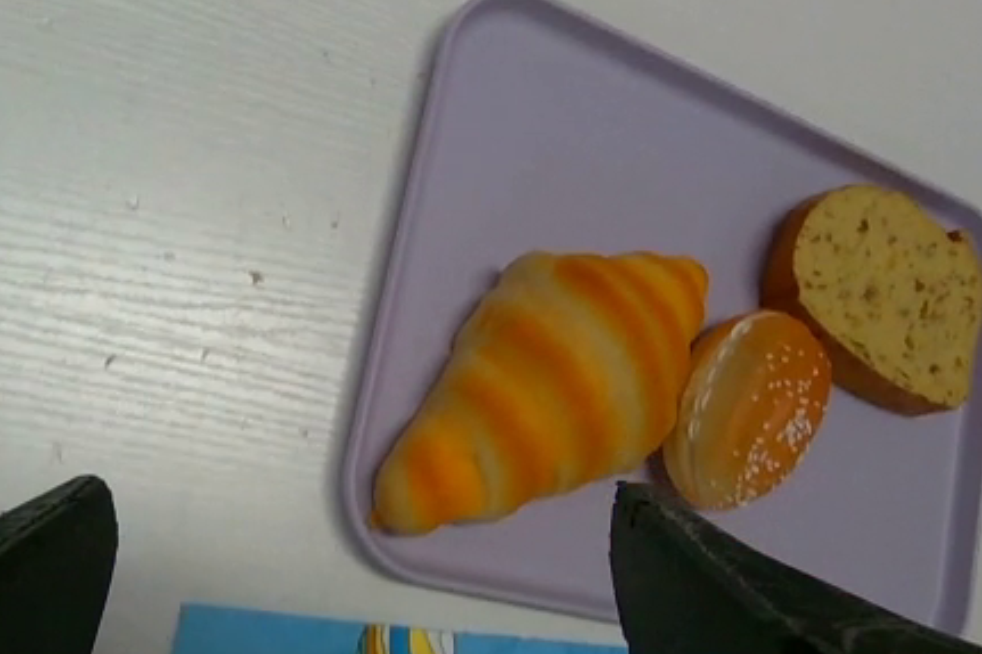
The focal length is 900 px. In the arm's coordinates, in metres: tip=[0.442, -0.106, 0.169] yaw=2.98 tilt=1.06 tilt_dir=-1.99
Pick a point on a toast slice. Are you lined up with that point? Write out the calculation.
Toast slice: at (866, 267)
Where the gripper would land if lowered straight down: (183, 502)
Gap right in the picture ≈ 0.272 m
Gap up in the picture ≈ 0.099 m
Picture right, in the arm's axes = (cos(yaw), sin(yaw)) = (cos(2.98), sin(2.98)) = (-0.987, 0.161)
Picture up, in the arm's axes = (-sin(yaw), cos(yaw)) = (-0.161, -0.987)
Move = gap right × picture right + gap up × picture up = 0.272 × (-0.987, 0.161) + 0.099 × (-0.161, -0.987) = (-0.284, -0.054) m
Target = tip + move = (0.442, -0.106) + (-0.284, -0.054) = (0.158, -0.160) m
Length of the move = √((-0.284)² + (-0.054)²) = 0.289 m
Lined up (within 0.02 m)? 0.289 ≥ 0.02, so no
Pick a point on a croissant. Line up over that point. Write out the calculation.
Croissant: at (557, 393)
Where the gripper would land if lowered straight down: (183, 502)
Gap right in the picture ≈ 0.109 m
Gap up in the picture ≈ 0.036 m
Picture right, in the arm's axes = (cos(yaw), sin(yaw)) = (cos(2.98), sin(2.98)) = (-0.987, 0.161)
Picture up, in the arm's axes = (-sin(yaw), cos(yaw)) = (-0.161, -0.987)
Move = gap right × picture right + gap up × picture up = 0.109 × (-0.987, 0.161) + 0.036 × (-0.161, -0.987) = (-0.113, -0.018) m
Target = tip + move = (0.442, -0.106) + (-0.113, -0.018) = (0.329, -0.124) m
Length of the move = √((-0.113)² + (-0.018)²) = 0.114 m
Already lined up (within 0.02 m)? 0.114 ≥ 0.02, so no
